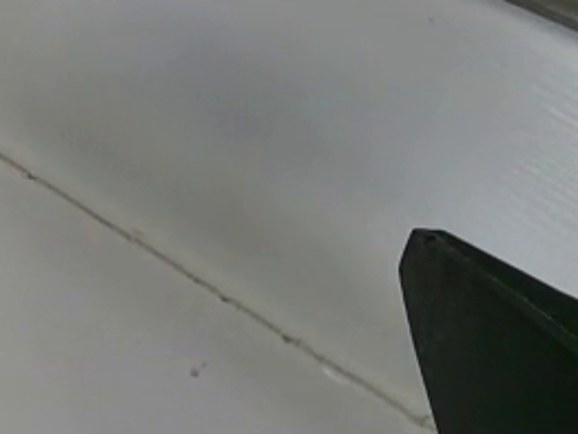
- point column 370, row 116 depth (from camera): 15.7 inches.
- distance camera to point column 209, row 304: 17.5 inches.
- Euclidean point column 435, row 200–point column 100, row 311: 7.2 inches.
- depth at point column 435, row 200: 15.9 inches.
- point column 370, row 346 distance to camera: 17.0 inches.
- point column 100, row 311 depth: 18.2 inches.
